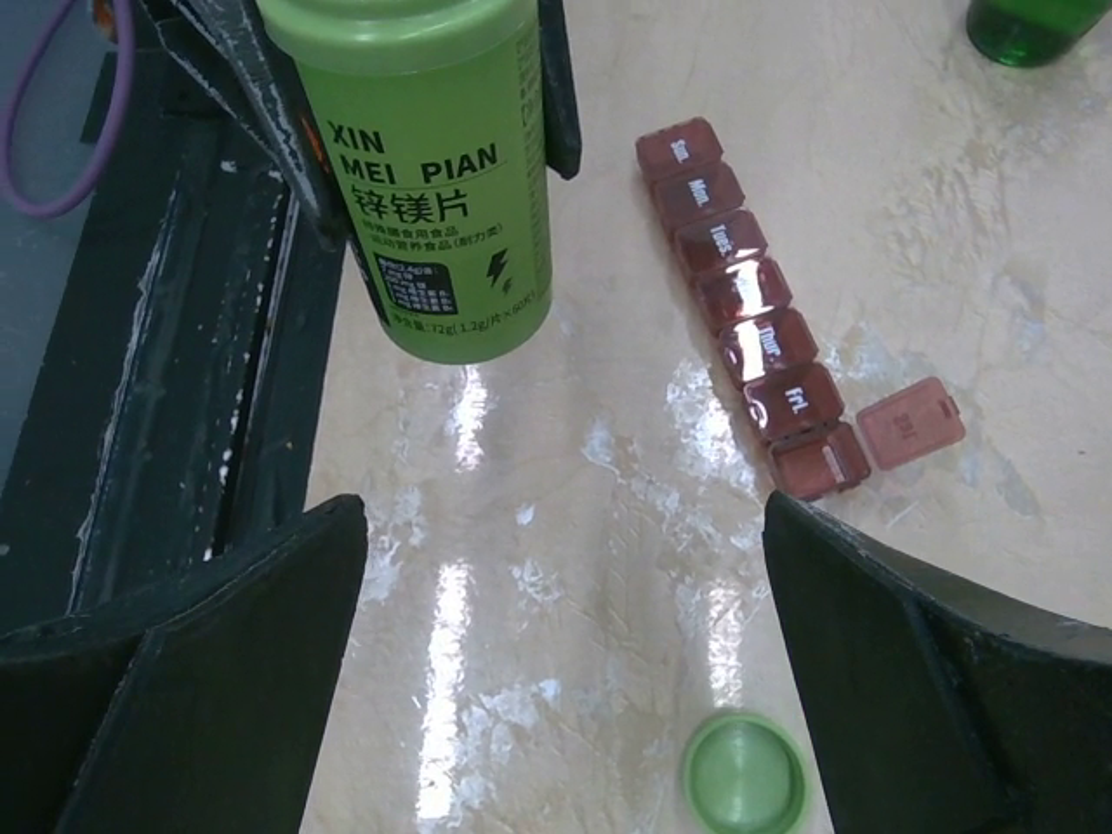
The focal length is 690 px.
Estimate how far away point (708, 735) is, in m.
0.280
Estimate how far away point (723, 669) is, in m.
0.291
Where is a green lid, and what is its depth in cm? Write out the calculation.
Pixel: (742, 772)
Endpoints: (683, 773), (801, 773)
Size in the image = 801 - 683 = 118 px
Real size: about 4.7 cm
Distance = focal length * real size / size in the image = 690 * 4.7 / 118 = 27.5 cm
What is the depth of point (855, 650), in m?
0.102
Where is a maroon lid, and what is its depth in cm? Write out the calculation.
Pixel: (685, 146)
Endpoints: (638, 162), (714, 137)
Size in the image = sqrt((714 - 638)^2 + (162 - 137)^2) = 80 px
Real size: about 3.9 cm
Distance = focal length * real size / size in the image = 690 * 3.9 / 80 = 33.6 cm
